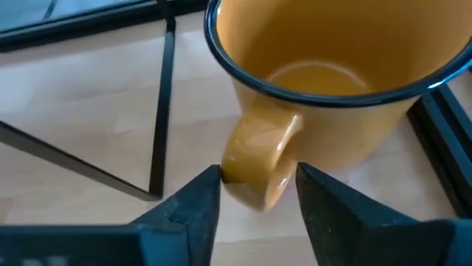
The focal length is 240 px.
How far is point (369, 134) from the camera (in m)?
0.106
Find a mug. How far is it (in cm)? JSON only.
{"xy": [333, 62], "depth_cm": 17.0}
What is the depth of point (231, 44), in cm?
12.8
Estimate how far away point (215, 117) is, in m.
0.201
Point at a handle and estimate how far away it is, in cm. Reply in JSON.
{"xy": [259, 162], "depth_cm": 9.2}
